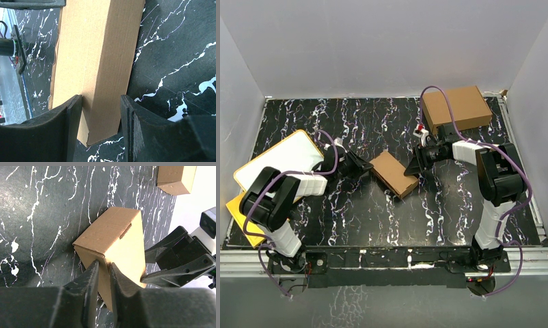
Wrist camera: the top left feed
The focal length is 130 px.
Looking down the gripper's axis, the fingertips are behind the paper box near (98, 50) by 2.3 centimeters.
